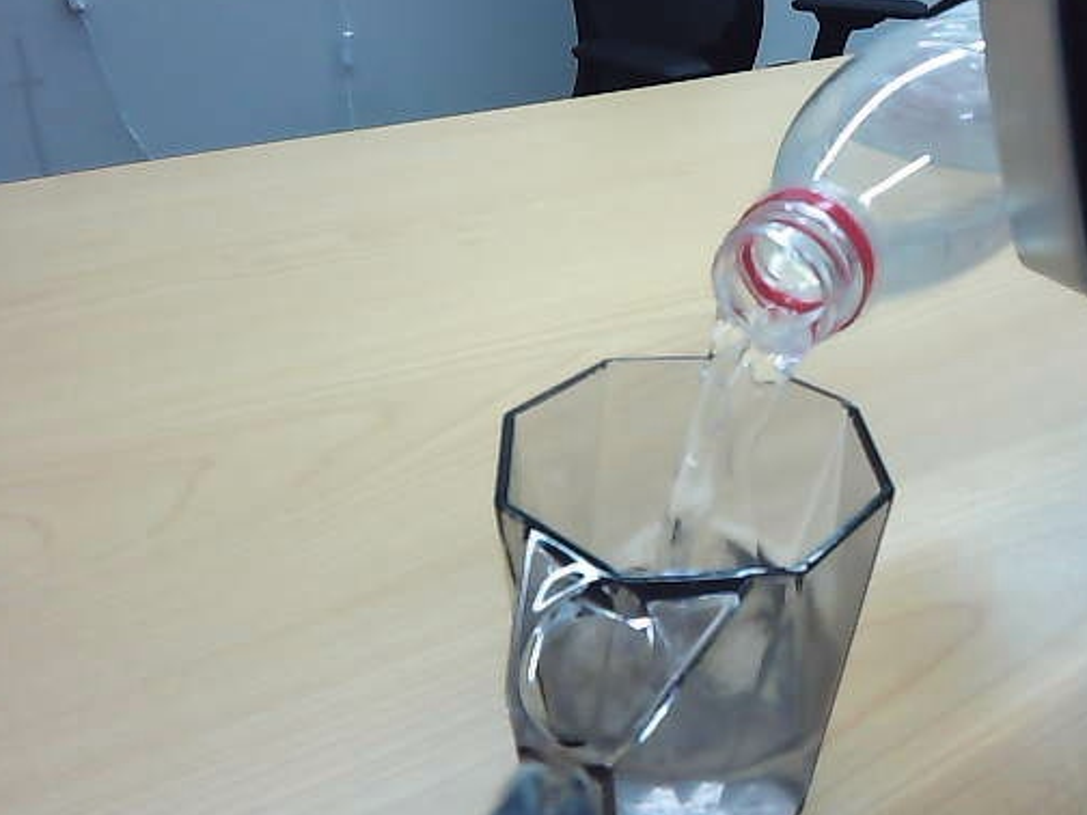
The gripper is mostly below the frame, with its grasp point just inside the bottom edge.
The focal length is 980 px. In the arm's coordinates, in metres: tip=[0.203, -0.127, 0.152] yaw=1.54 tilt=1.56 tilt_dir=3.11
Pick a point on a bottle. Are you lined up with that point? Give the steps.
Bottle: at (881, 203)
Spot straight below the gripper: below the image
Error right in the image ≈ 0.060 m
Error up in the image ≈ 0.145 m
Image right, in the arm's axes = (cos(yaw), sin(yaw)) = (cos(1.54), sin(1.54)) = (0.031, 1.000)
Image up, in the arm's axes = (-sin(yaw), cos(yaw)) = (-1.000, 0.031)
Move = error right × image right + error up × image up = 0.060 × (0.031, 1.000) + 0.145 × (-1.000, 0.031) = (-0.143, 0.064) m
Target = tip + move = (0.203, -0.127) + (-0.143, 0.064) = (0.060, -0.063) m
Length of the move = √((-0.143)² + 0.064²) = 0.157 m
Lined up (within 0.02 m)? 0.157 ≥ 0.02, so no
